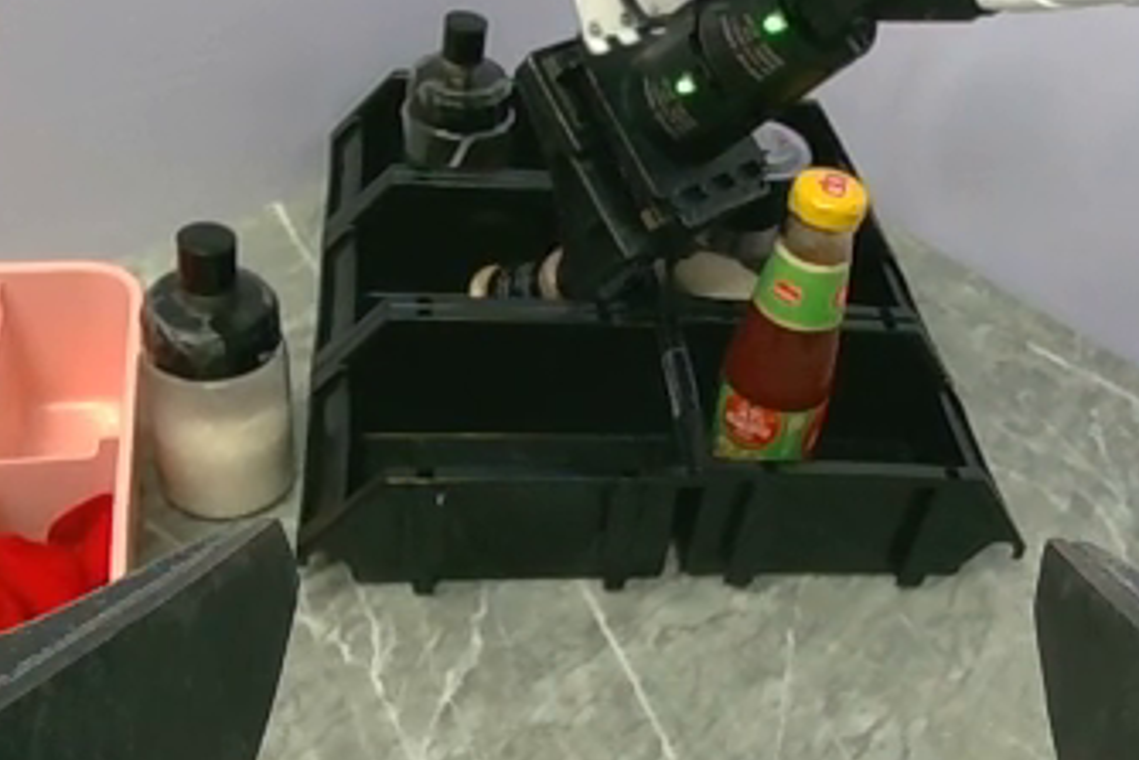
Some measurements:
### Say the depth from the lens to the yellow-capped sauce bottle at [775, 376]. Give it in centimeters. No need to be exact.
61 cm

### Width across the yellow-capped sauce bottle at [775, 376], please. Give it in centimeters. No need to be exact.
4 cm

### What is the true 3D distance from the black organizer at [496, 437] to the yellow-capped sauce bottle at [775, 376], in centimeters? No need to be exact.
17 cm

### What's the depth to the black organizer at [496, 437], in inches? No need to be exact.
28 in

